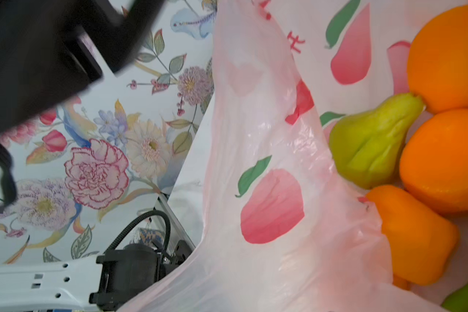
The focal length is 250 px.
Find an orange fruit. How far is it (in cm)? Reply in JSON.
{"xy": [461, 63], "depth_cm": 17.4}
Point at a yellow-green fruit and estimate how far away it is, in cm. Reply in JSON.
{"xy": [366, 138], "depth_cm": 20.7}
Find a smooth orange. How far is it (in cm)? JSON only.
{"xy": [422, 236], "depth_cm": 16.6}
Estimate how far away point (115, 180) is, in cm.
61.0
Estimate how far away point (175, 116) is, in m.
0.639
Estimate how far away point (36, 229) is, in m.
0.554
